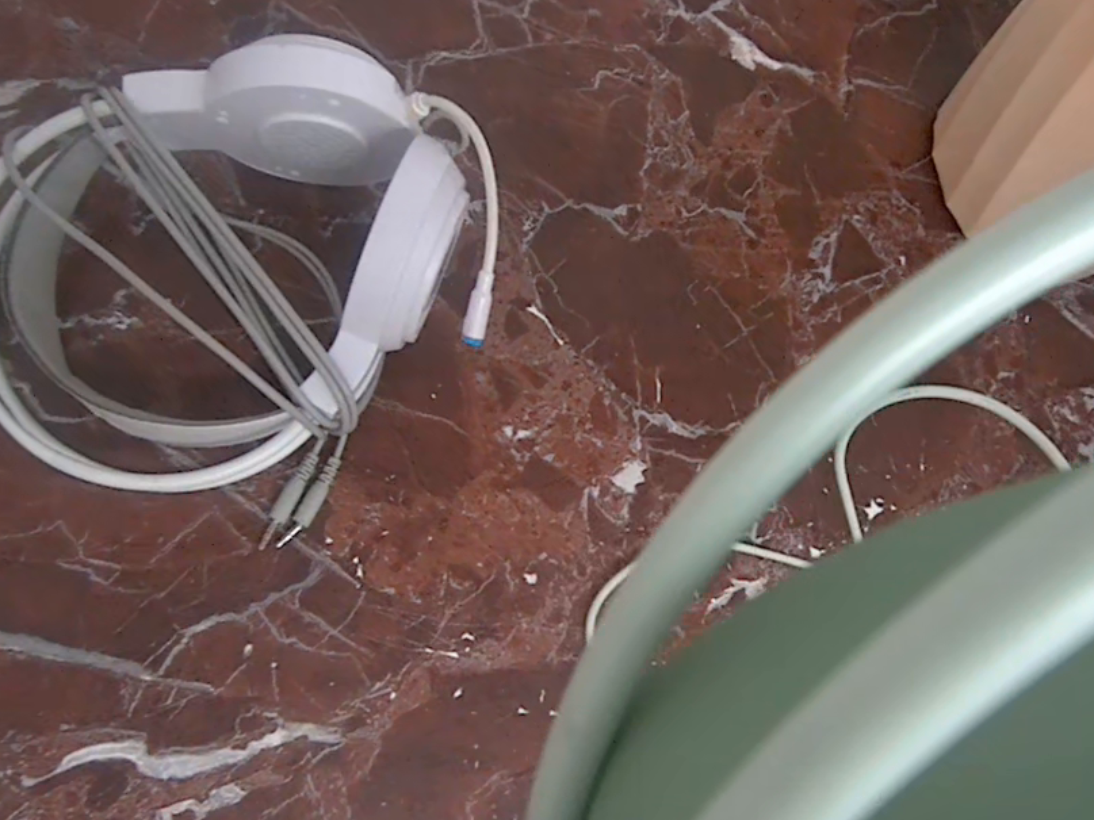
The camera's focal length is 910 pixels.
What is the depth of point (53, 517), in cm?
40.1
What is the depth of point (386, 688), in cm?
42.7
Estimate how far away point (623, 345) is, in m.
0.518
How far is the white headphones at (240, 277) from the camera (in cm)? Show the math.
Real size ≈ 17.6 cm
Edges: (68, 111), (368, 400)
Size in pixels = √((368 - 68)² + (400 - 111)²) = 417 px
Depth = focal length · real size / size in pixels = 910 · 17.6 / 417 = 38.4 cm
